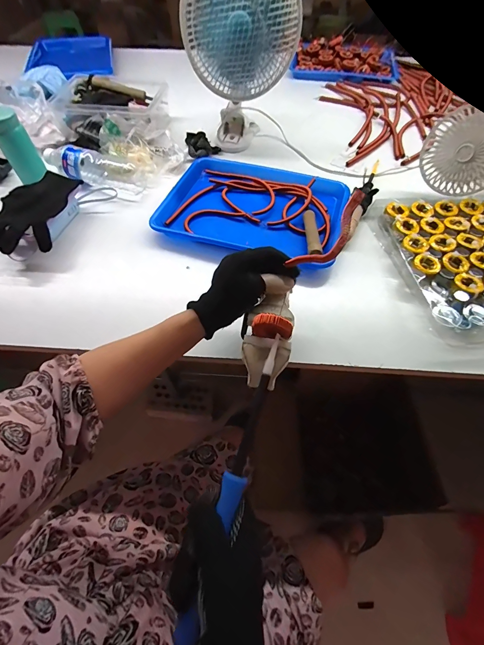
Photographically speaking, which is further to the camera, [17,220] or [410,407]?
[410,407]

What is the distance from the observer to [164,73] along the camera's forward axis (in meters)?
1.121

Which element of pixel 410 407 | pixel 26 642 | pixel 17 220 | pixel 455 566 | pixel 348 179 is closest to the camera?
pixel 26 642

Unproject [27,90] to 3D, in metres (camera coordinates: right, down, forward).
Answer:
(-0.539, -0.581, 0.772)

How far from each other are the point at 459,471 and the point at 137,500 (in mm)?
1132

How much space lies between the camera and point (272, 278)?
0.362 meters

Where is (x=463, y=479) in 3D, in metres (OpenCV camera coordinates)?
(0.764, 0.542, 1.063)

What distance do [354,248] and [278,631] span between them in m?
0.606

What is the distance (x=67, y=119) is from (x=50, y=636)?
3.011 ft

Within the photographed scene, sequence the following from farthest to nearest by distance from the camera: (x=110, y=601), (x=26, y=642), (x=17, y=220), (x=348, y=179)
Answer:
(x=348, y=179) → (x=17, y=220) → (x=110, y=601) → (x=26, y=642)

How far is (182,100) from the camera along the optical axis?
1155 millimetres

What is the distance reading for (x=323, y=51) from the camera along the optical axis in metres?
1.021

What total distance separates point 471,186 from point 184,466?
0.753 metres

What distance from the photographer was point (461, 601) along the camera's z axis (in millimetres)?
853

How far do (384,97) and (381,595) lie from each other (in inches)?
63.08

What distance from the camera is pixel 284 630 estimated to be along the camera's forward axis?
0.443m

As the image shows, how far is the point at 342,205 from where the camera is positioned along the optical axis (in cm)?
60.9

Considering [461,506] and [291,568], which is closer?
[291,568]

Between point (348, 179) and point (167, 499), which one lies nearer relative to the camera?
point (167, 499)

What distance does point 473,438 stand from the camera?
1132mm

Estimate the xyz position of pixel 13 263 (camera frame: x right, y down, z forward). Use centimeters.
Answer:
(-39.0, -10.1, 52.6)

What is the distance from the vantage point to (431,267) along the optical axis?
0.478m

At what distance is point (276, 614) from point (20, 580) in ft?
1.271
